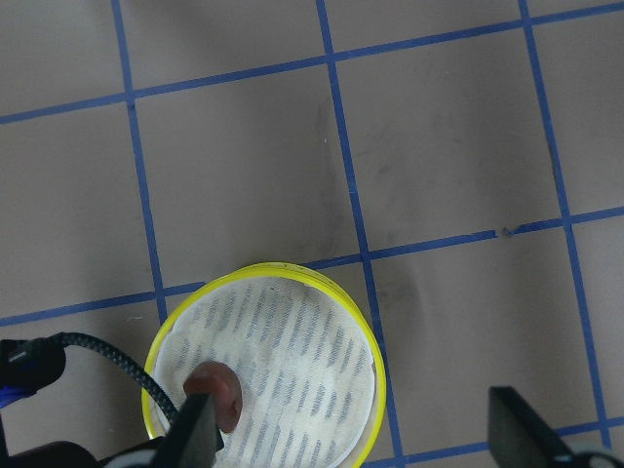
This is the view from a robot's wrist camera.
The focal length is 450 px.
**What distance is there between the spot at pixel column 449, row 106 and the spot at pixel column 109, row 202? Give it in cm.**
41.7

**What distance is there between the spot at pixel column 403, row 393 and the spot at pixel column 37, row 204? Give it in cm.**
48.3

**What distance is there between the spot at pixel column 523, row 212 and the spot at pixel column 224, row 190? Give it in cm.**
35.1

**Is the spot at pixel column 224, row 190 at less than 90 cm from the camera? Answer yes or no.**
yes

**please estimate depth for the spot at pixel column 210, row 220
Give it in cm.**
52.9

